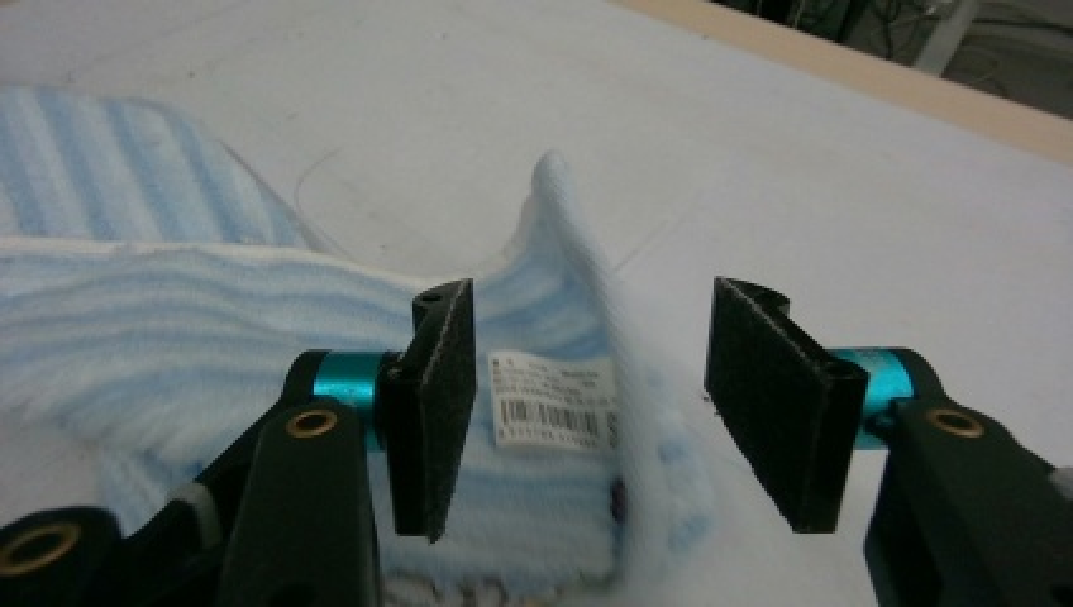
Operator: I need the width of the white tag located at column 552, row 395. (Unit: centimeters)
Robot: 3.6 centimeters
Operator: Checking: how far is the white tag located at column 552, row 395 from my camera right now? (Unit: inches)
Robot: 6.4 inches
